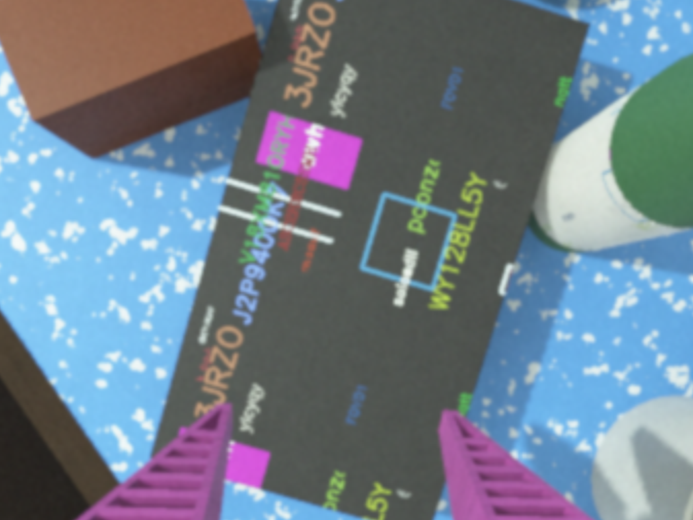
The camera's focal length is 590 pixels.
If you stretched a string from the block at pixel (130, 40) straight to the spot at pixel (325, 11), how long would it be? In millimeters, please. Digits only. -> 79
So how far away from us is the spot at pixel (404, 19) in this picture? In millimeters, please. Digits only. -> 264
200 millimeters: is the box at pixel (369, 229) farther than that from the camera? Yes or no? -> yes
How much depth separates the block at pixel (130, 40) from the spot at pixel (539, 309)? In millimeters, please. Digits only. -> 58
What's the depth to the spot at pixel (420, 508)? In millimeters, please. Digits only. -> 246
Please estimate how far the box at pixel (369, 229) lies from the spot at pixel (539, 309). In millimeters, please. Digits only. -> 104
